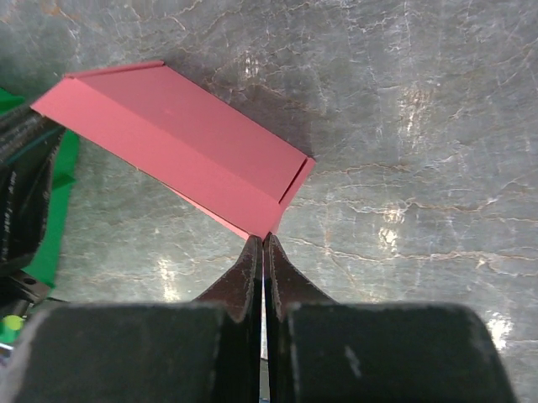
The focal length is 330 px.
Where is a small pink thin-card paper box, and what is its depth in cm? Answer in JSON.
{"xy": [140, 111], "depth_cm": 16.5}
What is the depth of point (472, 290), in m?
0.229
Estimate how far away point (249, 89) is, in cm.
21.7
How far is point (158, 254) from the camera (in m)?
0.304
